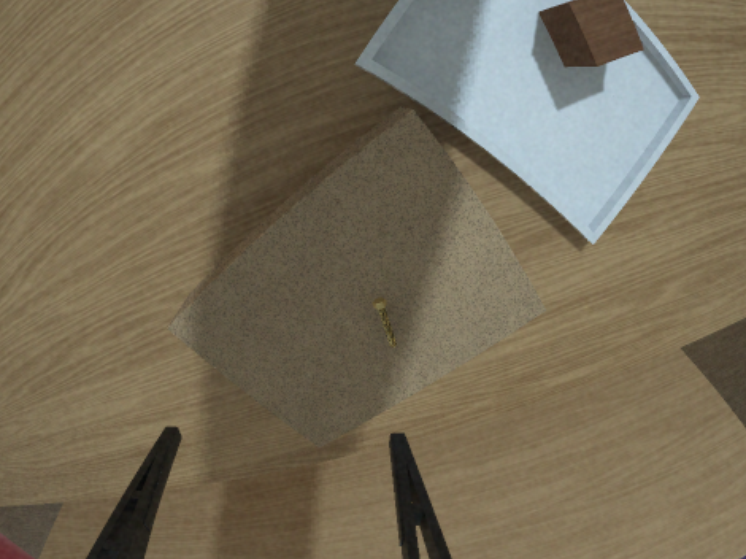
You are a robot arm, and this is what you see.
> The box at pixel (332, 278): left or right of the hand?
right
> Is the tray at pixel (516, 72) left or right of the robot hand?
right
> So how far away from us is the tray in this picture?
around 17cm
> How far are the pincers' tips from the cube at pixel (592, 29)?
around 23cm
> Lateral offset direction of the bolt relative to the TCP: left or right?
right
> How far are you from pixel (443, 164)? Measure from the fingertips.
around 14cm
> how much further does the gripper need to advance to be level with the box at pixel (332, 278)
around 11cm
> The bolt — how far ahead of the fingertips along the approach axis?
around 10cm
